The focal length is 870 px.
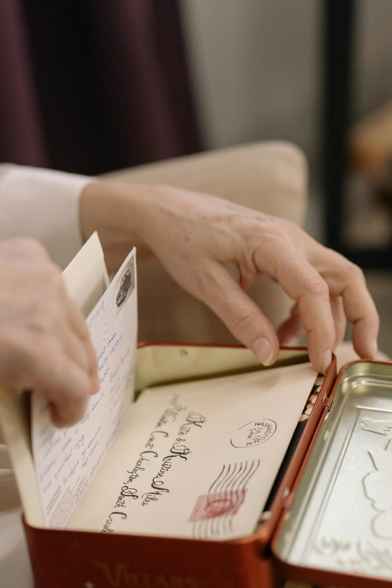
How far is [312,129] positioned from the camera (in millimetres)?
2085

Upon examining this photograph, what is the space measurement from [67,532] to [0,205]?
468 millimetres

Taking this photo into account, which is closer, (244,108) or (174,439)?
(174,439)

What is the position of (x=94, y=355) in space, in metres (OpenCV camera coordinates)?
(-0.07, 0.04, 0.56)

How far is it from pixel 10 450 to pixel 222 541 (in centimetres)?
14

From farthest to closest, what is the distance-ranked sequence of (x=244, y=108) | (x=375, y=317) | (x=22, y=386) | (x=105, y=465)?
(x=244, y=108) → (x=375, y=317) → (x=105, y=465) → (x=22, y=386)

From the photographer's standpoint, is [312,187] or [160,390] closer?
[160,390]

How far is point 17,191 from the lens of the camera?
36.0 inches

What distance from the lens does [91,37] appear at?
1.38 metres

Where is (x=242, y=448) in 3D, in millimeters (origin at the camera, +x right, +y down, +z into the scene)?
(34, 111, 625)

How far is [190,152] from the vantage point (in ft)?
5.40

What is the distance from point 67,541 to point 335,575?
16 cm

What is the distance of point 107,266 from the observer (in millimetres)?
875

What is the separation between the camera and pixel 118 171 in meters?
1.50

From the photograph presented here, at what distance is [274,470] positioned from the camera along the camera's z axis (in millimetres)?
589

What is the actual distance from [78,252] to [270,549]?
0.86 feet

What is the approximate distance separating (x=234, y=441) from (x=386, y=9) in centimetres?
167

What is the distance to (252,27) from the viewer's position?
1856 mm

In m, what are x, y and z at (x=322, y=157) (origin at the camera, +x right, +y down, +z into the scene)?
(0.24, -0.25, 1.63)

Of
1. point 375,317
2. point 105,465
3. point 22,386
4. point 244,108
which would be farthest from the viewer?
point 244,108

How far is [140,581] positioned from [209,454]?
116 mm

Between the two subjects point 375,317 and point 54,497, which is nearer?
point 54,497

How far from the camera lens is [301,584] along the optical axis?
2.02ft
